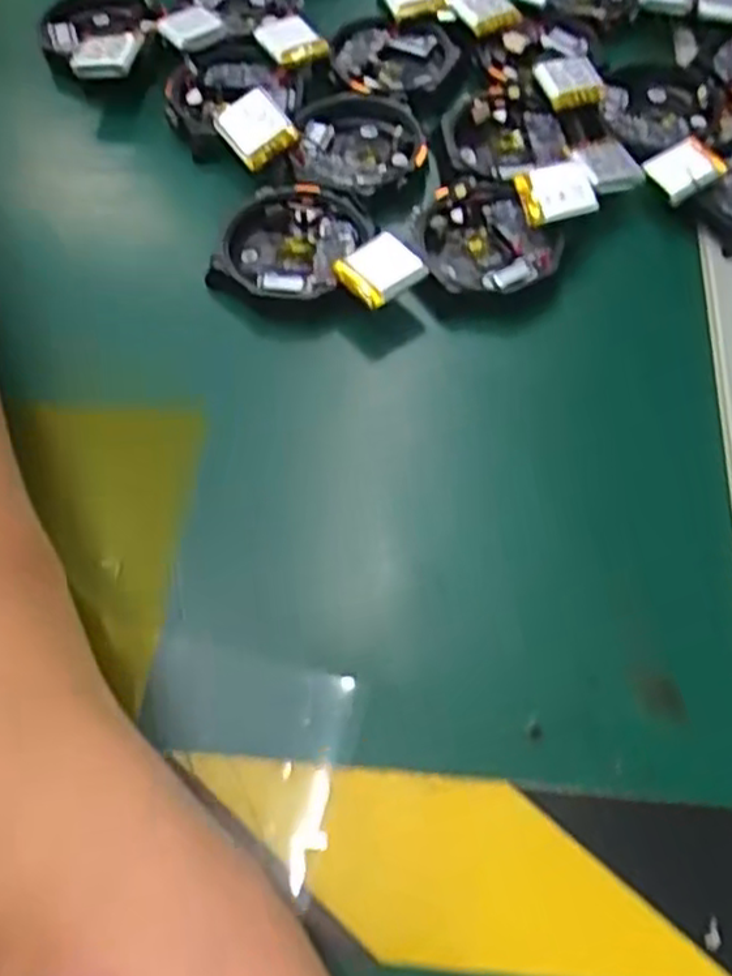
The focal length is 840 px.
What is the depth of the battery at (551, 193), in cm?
27.4
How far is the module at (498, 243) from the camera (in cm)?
27.3
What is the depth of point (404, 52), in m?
0.32
